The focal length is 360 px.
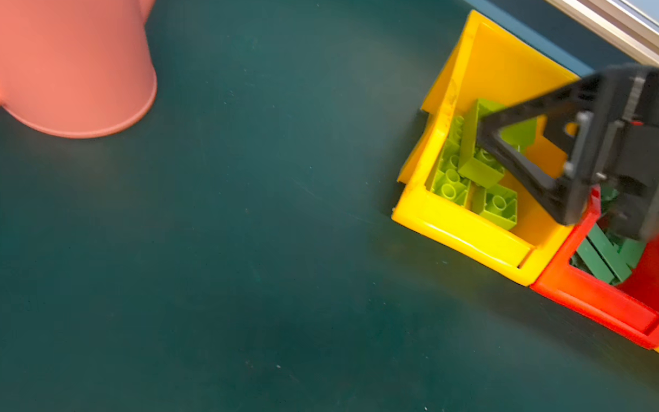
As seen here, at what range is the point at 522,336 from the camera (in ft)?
0.887

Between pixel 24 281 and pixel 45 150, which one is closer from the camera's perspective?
pixel 24 281

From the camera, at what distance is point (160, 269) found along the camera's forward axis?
228mm

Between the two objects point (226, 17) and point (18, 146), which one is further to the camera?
point (226, 17)

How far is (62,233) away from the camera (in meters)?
0.224

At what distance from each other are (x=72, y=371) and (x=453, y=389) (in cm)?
22.7

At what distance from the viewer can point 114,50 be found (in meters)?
0.230

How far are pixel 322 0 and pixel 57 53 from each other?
0.247 meters

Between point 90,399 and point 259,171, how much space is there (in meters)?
0.159

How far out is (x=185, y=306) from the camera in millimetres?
222

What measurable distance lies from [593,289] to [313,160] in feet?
0.770

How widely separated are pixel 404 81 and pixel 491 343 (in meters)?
0.239

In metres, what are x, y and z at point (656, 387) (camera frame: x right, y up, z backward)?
(0.284, -0.147, -0.282)

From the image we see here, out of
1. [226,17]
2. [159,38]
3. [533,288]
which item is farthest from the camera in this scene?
[226,17]

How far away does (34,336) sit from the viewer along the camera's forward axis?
199mm

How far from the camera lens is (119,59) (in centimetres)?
23.7

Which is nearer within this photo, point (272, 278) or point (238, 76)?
point (272, 278)

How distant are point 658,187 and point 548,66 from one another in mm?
198

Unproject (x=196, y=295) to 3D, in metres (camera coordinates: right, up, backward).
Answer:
(-0.080, -0.052, -0.227)

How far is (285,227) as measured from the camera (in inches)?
10.23

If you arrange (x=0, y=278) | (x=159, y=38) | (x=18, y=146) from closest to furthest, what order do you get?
(x=0, y=278), (x=18, y=146), (x=159, y=38)

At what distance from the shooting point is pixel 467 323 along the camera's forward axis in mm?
263

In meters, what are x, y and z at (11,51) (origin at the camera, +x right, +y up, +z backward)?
(-0.155, 0.070, -0.199)
